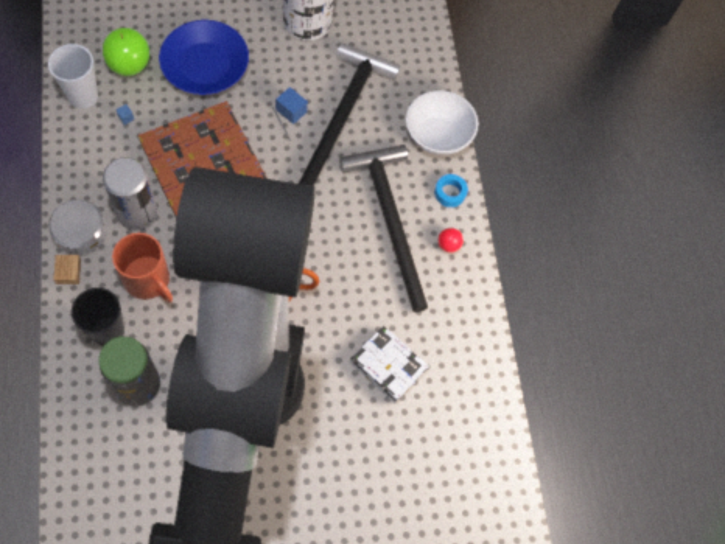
What depth would a depth sensor at the camera report for the can seen at <77, 227>? (Unit: m)
Answer:
around 1.30 m
Distance of the bowl seen at <441, 122> from the lens? (Unit: m)
Answer:
around 1.47 m
How far is the block seen at <291, 104> away from the point at <199, 432>? (Unit: m)
Answer:
around 0.77 m
The point at <128, 258> from the bowl seen at <441, 122>, distance? (Unit: m)
Answer:
around 0.57 m
Find the depth of the point at <199, 432>. (Unit: m)
Answer:
around 0.79 m
For this image, determine the depth of the point at <78, 223>. (Unit: m)
Answer:
around 1.30 m
How much farther from the camera is the point at <17, 274> than the block seen at <291, 104>? (Unit: m)
Answer:
around 0.59 m
Relative to the camera, is the point at <128, 258> nearer than the point at <31, 137>? Write 1 for yes and 0 for no.
Answer:
1
